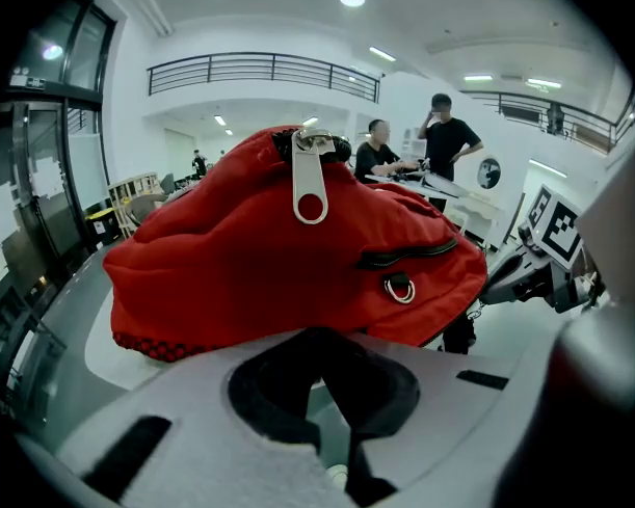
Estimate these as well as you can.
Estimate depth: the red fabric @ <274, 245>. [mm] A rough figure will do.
Somewhere near 90 mm.
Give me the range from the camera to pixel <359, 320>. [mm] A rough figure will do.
Roughly 102 mm.
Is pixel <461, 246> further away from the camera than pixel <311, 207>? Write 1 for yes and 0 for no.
1
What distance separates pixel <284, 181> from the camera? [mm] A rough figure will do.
About 87 mm from the camera.
